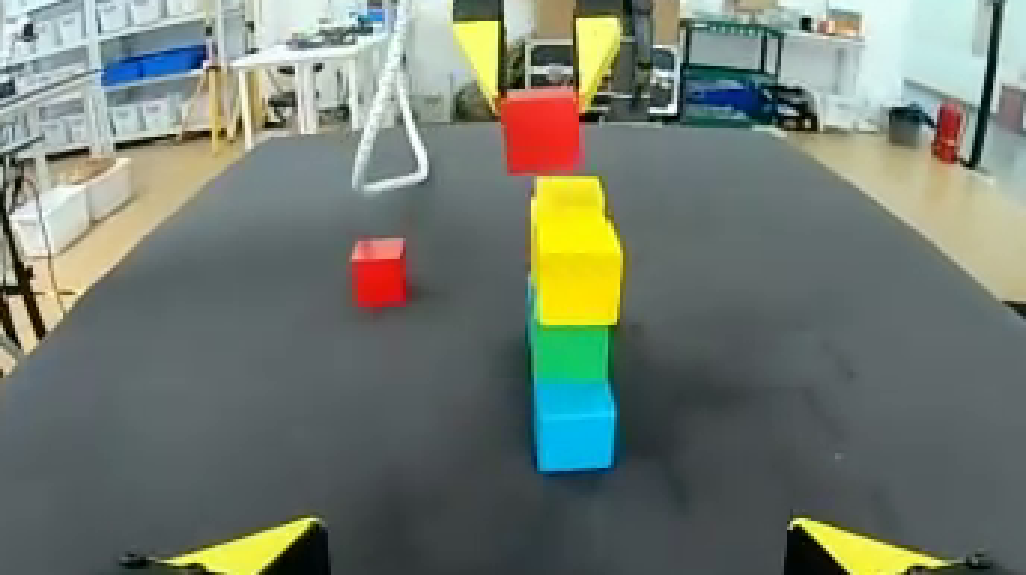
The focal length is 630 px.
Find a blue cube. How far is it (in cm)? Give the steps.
Position in the image: (577, 421)
Edge pixels: (575, 382), (575, 469)
Size in pixels = 469 - 382 = 87 px
Physical size: about 3.5 cm
Distance = focal length * physical size / size in pixels = 630 * 3.5 / 87 = 25.3 cm
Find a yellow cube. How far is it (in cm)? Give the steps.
Position in the image: (577, 242)
Edge pixels: (535, 266), (621, 266)
Size in pixels = 621 - 535 = 86 px
Physical size: about 3.0 cm
Distance = focal length * physical size / size in pixels = 630 * 3.0 / 86 = 22.0 cm
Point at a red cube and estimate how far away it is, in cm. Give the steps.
Position in the image: (538, 120)
Edge pixels: (541, 90), (541, 174)
Size in pixels = 174 - 90 = 84 px
Physical size: about 3.4 cm
Distance = focal length * physical size / size in pixels = 630 * 3.4 / 84 = 25.5 cm
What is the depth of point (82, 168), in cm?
266.9
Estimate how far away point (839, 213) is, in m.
0.54
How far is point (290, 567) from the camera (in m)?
0.09
